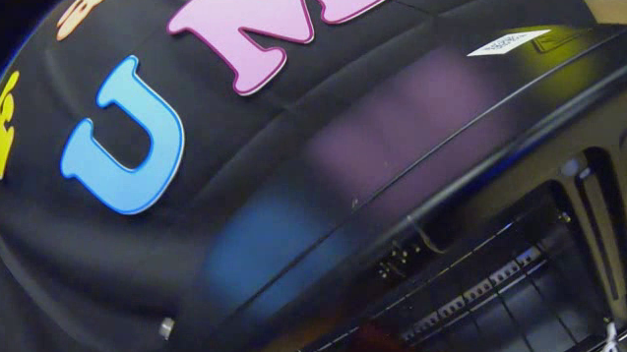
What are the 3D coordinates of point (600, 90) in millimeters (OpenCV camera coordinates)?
(64, -29, 53)

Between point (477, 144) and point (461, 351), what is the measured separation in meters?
0.20

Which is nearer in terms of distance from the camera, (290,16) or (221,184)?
(290,16)

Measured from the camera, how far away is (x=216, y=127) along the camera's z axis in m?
0.61

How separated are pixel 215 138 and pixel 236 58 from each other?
177 millimetres

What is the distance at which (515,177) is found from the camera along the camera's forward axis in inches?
2.45

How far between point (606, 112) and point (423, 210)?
55 millimetres

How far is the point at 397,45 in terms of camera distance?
0.53 m

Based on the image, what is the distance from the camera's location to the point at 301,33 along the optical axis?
544mm

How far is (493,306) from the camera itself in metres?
0.19

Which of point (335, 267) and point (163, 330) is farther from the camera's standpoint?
point (163, 330)

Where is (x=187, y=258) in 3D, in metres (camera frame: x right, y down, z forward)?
(-0.305, 0.192, 0.692)

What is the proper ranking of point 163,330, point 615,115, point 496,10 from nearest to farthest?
point 615,115, point 163,330, point 496,10

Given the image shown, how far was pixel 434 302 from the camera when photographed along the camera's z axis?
23.6 centimetres

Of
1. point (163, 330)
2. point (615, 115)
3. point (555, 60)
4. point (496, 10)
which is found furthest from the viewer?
point (496, 10)

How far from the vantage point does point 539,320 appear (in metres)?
0.15

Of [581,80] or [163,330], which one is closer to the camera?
[581,80]

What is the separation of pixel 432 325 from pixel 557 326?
108 mm

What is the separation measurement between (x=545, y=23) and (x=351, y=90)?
43.0cm

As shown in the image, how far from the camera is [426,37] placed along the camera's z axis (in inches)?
20.55

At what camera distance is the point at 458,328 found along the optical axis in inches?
7.83

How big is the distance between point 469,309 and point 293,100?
49.6 centimetres

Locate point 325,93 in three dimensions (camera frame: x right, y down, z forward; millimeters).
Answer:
(12, -171, 576)
